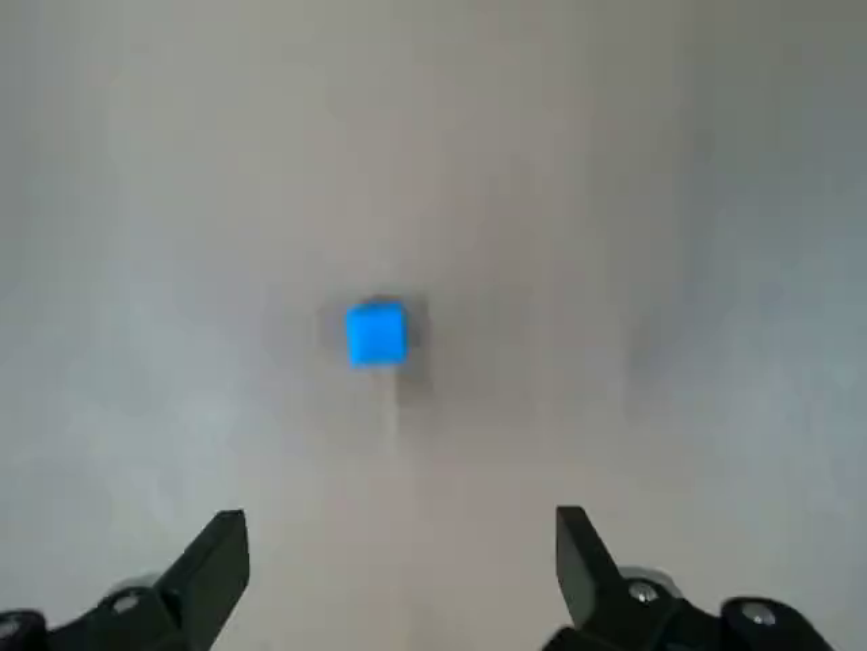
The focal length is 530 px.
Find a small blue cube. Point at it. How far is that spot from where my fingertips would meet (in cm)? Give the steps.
Where the fingertips would meet: pixel (406, 511), depth ~ 15.6 cm
Small blue cube: pixel (374, 324), depth ~ 19.6 cm
Ahead = object depth - fingertip depth = 19.6 - 15.6 = 4.0 cm
Right of the fingertips ~ -1.4 cm
Down from the fingertips ~ -5.6 cm
Distance = sqrt(ahead**2 + right**2 + down**2) = sqrt(4.0**2 + (-1.4)**2 + (-5.6)**2) = 7.0 cm
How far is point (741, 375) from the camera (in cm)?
21.2
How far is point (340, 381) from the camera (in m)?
0.21
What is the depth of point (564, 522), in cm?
12.7
